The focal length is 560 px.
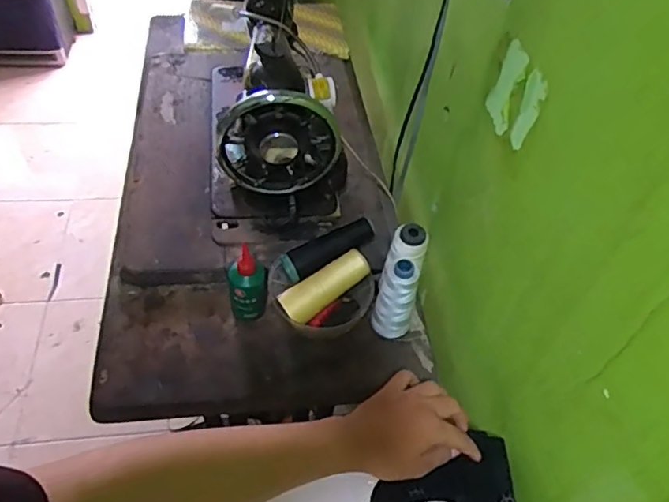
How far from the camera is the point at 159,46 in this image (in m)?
1.06

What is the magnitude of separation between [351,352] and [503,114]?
31.1 cm

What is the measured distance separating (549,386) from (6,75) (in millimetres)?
2675

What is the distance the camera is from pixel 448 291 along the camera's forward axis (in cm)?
76.8

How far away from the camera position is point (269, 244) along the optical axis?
0.74 m

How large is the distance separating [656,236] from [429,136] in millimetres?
450

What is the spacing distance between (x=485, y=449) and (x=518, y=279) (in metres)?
0.18

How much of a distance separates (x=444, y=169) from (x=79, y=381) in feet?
4.19

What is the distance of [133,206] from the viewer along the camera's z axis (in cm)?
77.2

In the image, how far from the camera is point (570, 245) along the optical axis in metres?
0.46

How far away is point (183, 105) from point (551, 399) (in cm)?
72.1

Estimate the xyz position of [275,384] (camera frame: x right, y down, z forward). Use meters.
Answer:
(-0.067, 0.151, 0.634)

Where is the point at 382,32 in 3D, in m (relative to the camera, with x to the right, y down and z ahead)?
(0.092, -0.420, 1.076)

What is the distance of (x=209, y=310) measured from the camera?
2.236 feet

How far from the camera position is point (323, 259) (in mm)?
659

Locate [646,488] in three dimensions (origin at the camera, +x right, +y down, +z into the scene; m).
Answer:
(0.207, 0.157, 0.374)

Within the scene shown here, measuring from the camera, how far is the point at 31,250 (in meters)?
1.72

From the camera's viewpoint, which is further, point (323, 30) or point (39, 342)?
point (39, 342)

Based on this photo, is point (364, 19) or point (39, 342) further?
point (39, 342)

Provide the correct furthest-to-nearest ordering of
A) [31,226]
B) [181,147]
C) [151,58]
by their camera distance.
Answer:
[31,226]
[151,58]
[181,147]

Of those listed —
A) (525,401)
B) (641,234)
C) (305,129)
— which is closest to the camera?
(641,234)

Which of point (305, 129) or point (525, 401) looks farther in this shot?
point (305, 129)

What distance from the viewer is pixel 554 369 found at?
49.1 cm
